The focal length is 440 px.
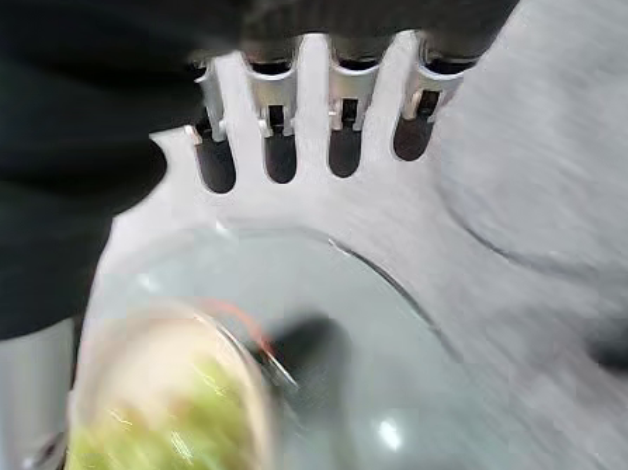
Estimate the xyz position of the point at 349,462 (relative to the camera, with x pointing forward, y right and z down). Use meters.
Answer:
(0.703, 0.058, 0.373)

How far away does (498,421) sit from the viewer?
0.610 m

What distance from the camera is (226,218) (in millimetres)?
899

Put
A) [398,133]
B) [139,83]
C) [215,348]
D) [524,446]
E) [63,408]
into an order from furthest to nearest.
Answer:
[524,446]
[215,348]
[398,133]
[63,408]
[139,83]

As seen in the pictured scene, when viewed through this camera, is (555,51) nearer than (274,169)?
No

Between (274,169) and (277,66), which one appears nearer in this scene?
(277,66)

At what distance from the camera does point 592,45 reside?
646mm

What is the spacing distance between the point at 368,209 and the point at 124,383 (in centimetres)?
48.7

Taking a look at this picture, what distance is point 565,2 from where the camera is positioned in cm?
67.3

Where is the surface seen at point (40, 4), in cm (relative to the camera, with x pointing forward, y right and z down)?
(4.4, -2.6, -2.2)

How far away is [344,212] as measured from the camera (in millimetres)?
776

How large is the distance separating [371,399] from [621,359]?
1.128 feet

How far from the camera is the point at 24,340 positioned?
0.070 m

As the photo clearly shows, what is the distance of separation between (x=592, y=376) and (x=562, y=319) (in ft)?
0.260

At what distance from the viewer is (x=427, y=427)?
65.3cm

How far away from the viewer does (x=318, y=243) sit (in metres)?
0.790

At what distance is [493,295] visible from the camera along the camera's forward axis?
2.092 feet

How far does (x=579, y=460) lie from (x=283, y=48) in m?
0.658

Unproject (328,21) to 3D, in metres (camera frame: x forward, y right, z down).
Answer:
(0.082, 0.002, -0.037)

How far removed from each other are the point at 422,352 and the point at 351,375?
0.412 ft

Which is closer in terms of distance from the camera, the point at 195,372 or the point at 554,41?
the point at 195,372

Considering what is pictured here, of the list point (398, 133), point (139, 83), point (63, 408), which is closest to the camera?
point (139, 83)

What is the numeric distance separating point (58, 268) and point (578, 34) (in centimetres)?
77.1
